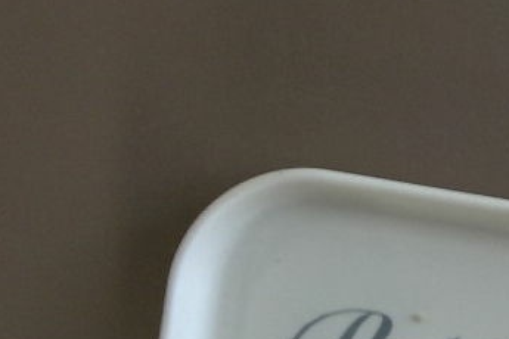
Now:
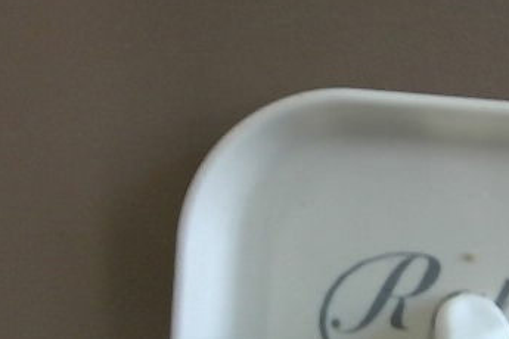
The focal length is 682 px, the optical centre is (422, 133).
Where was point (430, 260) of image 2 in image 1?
[383, 318]
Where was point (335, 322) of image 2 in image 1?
out of view
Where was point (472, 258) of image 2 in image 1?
[420, 319]
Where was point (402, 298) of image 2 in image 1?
out of view
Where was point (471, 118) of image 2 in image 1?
[426, 202]
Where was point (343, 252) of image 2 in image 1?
[309, 305]
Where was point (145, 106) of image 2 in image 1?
[149, 165]
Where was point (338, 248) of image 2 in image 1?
[305, 301]
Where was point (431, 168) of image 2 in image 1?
[390, 239]
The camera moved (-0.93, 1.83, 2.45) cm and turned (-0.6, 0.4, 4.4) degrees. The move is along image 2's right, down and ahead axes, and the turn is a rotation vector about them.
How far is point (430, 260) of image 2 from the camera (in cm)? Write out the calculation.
Same point in image 1: (383, 318)
Lens distortion: small
With the camera's turn undone = (383, 318) rotated by (0.6, -0.4, -4.4) degrees = (392, 313)
Shift in y = 313 - 260 = 53 px
Pixels from centre = 313 - 133 = 180 px
Depth = (focal length · move down - pixels from centre · move ahead) / shift = (682 · 1.83 - 180 · 2.45) / 53 = (1248.06 - 441) / 53 = 807.06 / 53 = 15.2 cm
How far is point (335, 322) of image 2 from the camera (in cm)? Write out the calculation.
Same point in image 1: out of view, so can't triangulate
Depth by eye ≈ 15.5 cm
